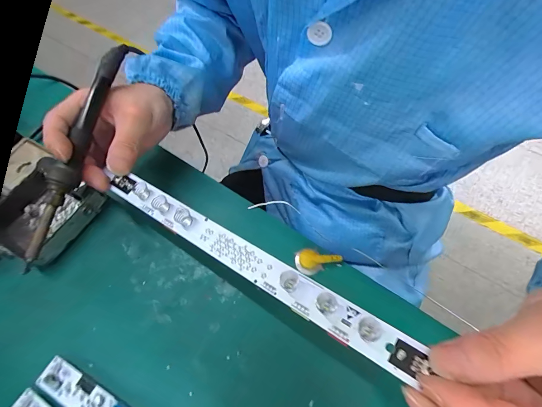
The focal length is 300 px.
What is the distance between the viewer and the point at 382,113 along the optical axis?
0.256 m

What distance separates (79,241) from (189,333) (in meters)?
0.149

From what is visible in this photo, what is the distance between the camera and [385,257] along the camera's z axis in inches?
16.53

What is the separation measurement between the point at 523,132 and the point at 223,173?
1.170m

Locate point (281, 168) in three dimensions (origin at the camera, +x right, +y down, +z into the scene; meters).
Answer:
(0.017, -0.055, 0.475)

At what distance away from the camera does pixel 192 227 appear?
0.722ft

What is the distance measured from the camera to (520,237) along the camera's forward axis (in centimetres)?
101.5

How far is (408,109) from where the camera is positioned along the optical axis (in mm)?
247

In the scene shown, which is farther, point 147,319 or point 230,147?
point 230,147

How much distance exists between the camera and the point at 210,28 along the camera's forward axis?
35.7 centimetres

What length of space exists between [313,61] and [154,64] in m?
0.155

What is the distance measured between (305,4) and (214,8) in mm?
161

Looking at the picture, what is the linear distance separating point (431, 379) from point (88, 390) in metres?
0.241

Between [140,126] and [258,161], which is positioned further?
[258,161]

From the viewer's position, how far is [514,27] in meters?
0.176

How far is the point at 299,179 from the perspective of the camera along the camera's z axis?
44.7 cm

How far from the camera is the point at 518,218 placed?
1.044 metres

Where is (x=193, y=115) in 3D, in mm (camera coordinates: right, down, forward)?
(-86, -98, 335)

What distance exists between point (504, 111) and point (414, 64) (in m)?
0.067

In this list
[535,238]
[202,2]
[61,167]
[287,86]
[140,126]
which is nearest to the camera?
[61,167]

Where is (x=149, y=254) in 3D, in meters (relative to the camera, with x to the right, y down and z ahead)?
(-0.119, 0.050, 0.291)

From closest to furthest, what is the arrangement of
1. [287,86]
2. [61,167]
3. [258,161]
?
[61,167]
[287,86]
[258,161]

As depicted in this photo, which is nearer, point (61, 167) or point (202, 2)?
point (61, 167)
